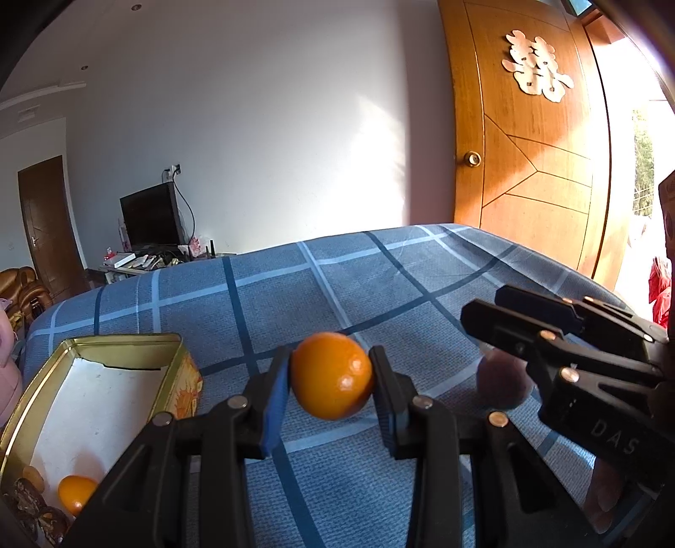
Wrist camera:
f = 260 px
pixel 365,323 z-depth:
0.273 m
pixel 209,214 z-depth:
1.480 m
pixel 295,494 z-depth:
0.121 m
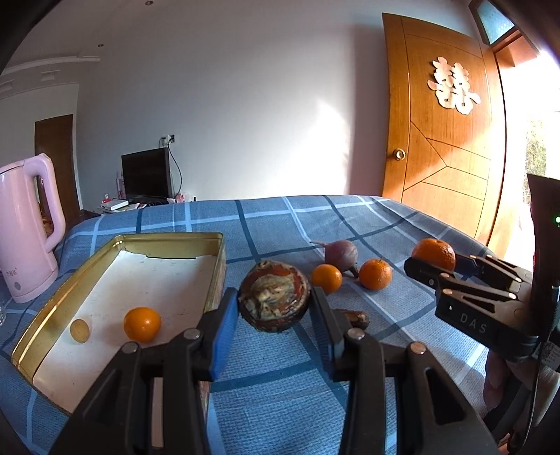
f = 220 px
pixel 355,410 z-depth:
0.043 m
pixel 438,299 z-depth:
0.110 m
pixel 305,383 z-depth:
0.150 m
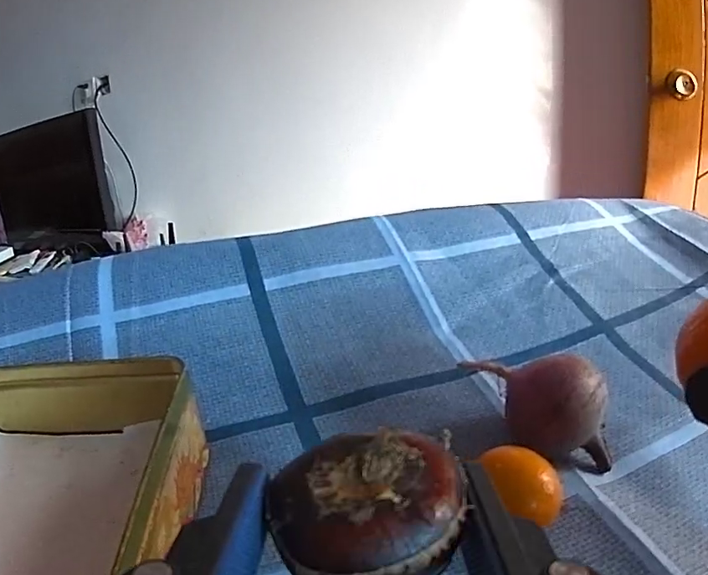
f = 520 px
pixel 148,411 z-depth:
0.245 m
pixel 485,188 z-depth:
1.235 m
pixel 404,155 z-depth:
1.285 m
